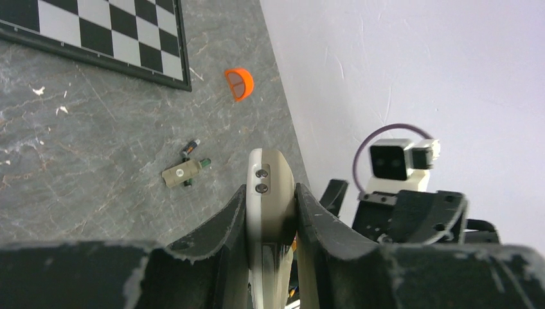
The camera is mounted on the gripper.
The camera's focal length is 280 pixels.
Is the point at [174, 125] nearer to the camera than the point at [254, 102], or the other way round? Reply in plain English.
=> The point at [174, 125] is nearer the lens.
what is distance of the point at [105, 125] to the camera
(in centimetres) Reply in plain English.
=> 32.2 cm.
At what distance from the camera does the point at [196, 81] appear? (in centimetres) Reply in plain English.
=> 47.5 cm or so.
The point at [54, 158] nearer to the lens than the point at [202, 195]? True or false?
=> true
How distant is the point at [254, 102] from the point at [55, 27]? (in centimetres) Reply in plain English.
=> Looks like 39.9 cm.
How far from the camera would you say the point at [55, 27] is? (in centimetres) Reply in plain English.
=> It's 27.6 cm away.
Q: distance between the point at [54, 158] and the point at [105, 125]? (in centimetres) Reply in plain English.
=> I get 6.6 cm.
